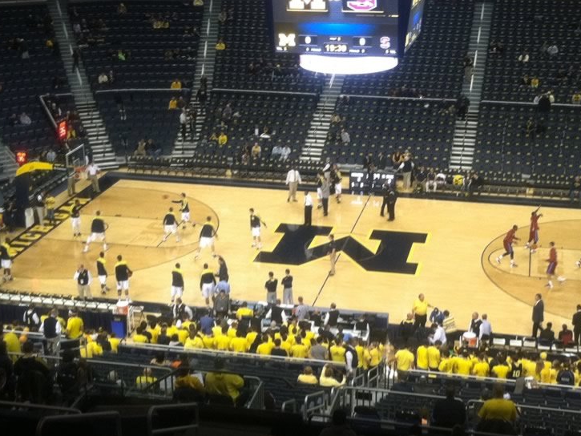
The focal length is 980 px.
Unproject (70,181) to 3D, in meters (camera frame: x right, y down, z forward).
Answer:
(-8.16, -1.35, 36.89)

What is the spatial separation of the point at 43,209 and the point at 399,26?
1400cm

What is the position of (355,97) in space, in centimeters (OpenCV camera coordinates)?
(275, -510, 4164)

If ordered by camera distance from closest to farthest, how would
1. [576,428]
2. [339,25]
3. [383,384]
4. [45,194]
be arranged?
[576,428]
[383,384]
[339,25]
[45,194]

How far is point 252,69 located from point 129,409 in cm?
3270

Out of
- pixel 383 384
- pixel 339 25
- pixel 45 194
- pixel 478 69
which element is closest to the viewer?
pixel 383 384

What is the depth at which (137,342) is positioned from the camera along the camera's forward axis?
2206 cm

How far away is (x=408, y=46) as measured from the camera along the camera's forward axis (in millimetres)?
30227

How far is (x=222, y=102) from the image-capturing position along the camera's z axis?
42.4m

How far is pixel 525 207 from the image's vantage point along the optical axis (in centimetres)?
3520

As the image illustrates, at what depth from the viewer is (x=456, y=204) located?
117ft

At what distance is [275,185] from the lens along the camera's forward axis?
3818 centimetres

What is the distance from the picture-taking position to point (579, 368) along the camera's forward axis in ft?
69.0

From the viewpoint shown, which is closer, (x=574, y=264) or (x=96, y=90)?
(x=574, y=264)

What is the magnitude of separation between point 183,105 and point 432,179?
1162 cm

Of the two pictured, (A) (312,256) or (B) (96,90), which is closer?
(A) (312,256)

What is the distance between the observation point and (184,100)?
4241 cm

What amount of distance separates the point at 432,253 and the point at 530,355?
8.55 meters

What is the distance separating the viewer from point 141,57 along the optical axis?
4418 centimetres

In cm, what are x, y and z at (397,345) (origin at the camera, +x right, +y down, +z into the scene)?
(264, 316, 2424)

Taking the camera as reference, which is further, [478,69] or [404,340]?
[478,69]

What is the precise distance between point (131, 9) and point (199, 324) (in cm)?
2640

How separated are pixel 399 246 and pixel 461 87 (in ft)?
40.5
